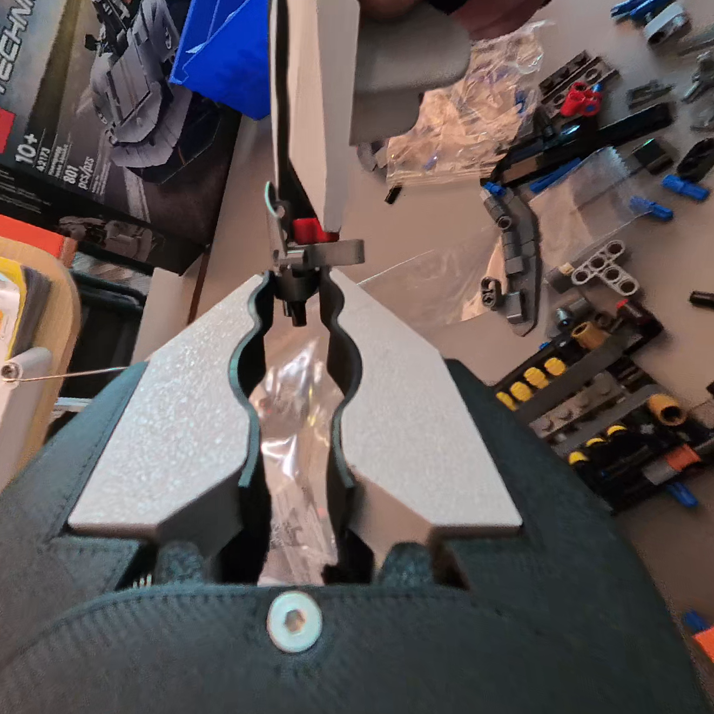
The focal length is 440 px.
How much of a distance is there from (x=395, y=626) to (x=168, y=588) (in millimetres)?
27

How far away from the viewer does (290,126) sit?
129 mm

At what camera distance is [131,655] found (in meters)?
0.046

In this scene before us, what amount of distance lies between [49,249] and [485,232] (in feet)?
5.185

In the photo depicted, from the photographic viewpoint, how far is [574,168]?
214 millimetres

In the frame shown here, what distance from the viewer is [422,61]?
13.3 centimetres

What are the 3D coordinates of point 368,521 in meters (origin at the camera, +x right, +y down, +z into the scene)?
(0.001, 0.026, 0.073)

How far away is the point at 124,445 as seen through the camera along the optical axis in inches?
2.82

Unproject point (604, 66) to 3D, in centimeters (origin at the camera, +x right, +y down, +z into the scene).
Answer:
(11.7, -14.3, 21.9)

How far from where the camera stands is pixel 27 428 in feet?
0.805

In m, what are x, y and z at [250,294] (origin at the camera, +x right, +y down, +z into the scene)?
(-0.030, -0.017, 0.113)

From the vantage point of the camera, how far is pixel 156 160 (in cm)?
43.2

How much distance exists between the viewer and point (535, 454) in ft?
0.263

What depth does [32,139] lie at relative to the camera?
34.7 cm

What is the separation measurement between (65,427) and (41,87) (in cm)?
45.2
